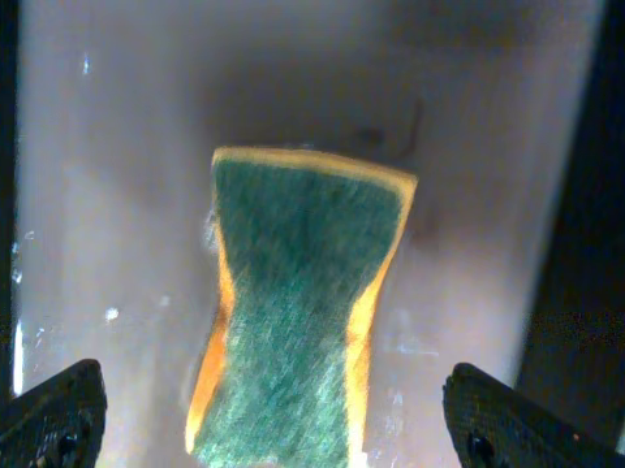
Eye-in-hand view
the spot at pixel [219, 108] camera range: 13.0 centimetres.
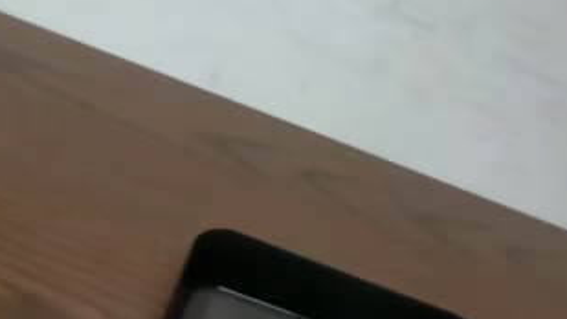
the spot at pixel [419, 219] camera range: 54.4 centimetres.
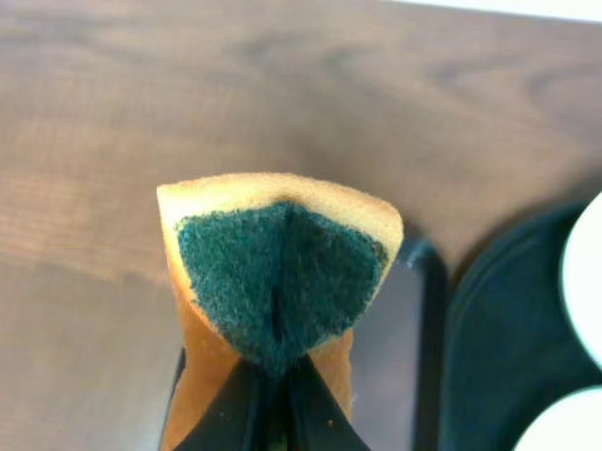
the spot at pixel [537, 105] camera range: 41.8 centimetres.
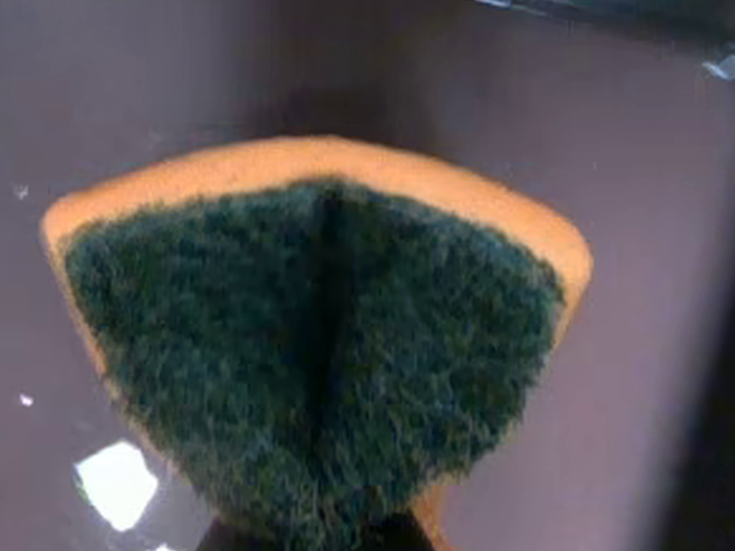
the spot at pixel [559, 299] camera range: 8.6 centimetres.
